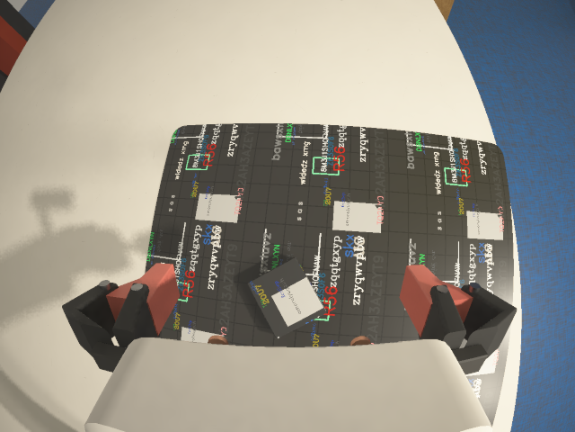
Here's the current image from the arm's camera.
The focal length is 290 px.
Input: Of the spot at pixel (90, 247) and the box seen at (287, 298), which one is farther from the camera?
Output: The spot at pixel (90, 247)
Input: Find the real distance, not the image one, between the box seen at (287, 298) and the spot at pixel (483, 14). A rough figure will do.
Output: 73 in
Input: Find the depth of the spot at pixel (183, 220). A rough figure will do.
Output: 13 in
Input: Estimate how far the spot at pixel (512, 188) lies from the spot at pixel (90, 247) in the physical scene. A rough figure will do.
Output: 50 in
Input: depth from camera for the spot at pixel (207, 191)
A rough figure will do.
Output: 13 in
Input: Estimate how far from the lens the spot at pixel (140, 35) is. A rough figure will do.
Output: 17 in
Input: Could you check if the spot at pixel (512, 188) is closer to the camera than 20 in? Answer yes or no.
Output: No
